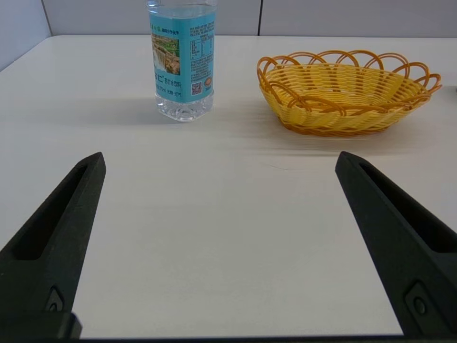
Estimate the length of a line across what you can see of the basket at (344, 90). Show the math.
Actual size: about 16.3 cm
Edge pixels: (262, 93), (433, 93)
Size in the image = 433 - 262 = 171 px
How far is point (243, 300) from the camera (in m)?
0.184
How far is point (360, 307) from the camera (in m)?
0.180
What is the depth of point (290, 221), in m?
0.232
